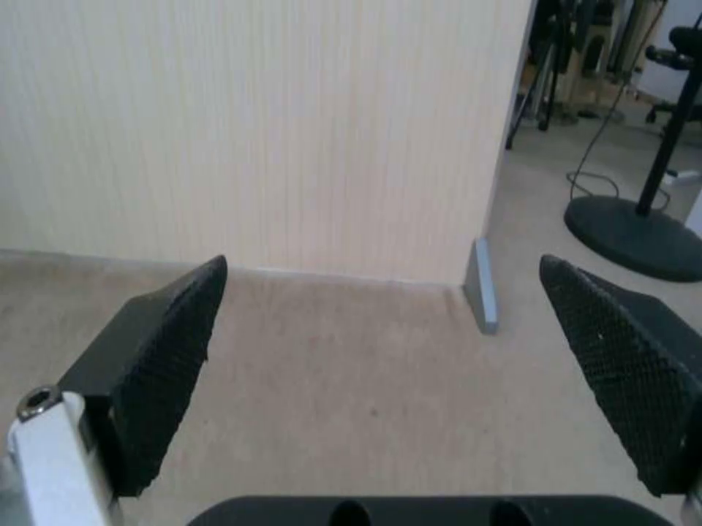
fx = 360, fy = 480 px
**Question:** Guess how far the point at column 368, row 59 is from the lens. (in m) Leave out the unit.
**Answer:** 0.666

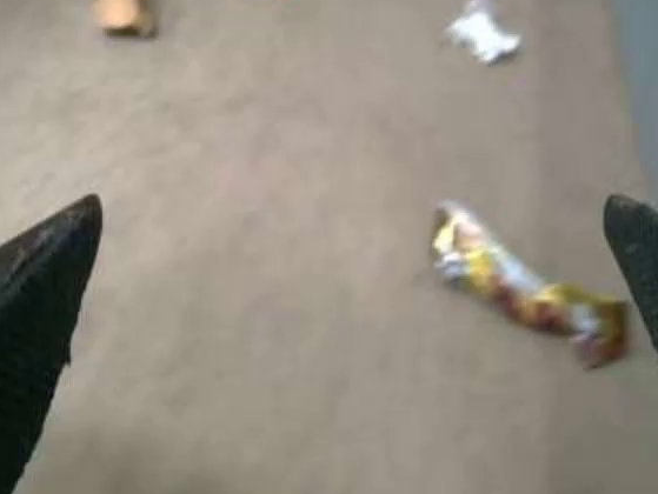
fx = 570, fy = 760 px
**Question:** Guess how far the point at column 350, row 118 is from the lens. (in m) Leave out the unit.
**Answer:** 0.786

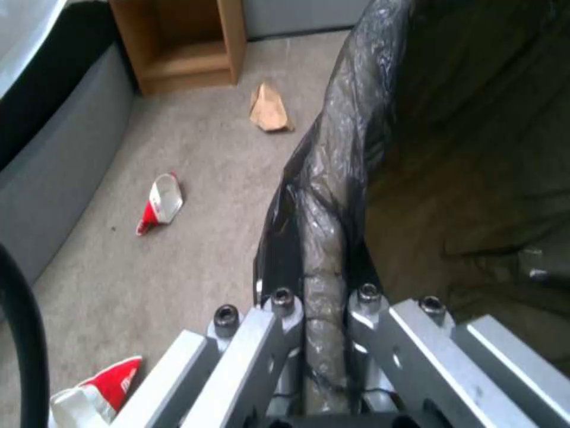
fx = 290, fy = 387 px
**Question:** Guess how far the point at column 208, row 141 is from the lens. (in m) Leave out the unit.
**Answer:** 0.951

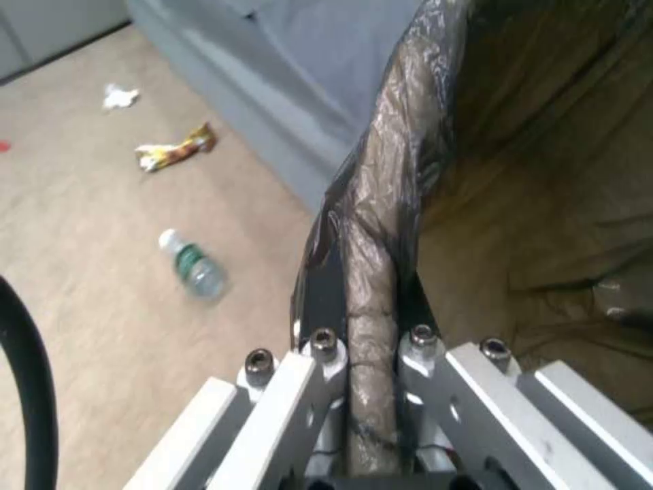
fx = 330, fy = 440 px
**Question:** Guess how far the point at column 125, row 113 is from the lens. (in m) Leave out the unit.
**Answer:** 1.052

